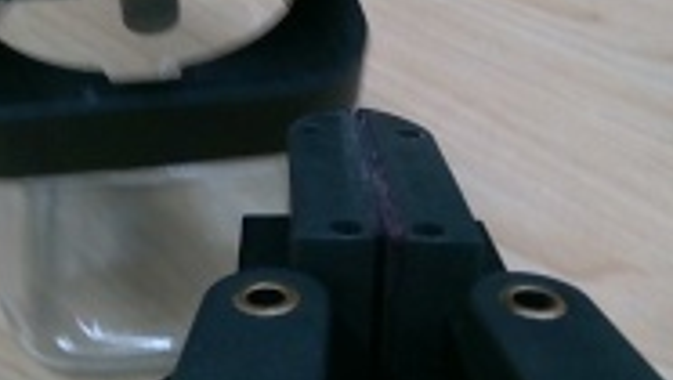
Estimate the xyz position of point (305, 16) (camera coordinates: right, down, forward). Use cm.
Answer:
(-0.5, -2.8, 12.6)

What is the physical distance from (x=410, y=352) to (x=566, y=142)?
0.16 m

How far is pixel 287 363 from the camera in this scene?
0.212 feet

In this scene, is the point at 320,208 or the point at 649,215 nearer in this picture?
the point at 320,208

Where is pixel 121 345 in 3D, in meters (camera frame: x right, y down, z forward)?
(-0.046, 0.033, 0.165)

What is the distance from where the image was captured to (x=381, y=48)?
9.90 inches

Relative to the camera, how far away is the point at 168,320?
0.16m

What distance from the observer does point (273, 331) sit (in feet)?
0.23

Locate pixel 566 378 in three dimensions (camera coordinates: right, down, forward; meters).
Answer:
(0.018, 0.015, 0.063)

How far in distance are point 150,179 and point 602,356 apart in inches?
3.15

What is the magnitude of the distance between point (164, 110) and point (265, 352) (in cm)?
5.5

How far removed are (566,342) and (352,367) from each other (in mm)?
23

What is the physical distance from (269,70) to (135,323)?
2.84 inches

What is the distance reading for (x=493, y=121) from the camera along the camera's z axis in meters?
0.23

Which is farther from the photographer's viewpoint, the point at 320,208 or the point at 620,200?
the point at 620,200

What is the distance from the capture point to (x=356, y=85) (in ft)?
0.35

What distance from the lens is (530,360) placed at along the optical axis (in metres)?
0.07

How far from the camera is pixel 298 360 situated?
0.214ft

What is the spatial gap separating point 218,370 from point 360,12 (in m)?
0.08

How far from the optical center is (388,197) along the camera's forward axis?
0.285 feet

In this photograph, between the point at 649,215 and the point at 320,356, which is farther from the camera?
the point at 649,215
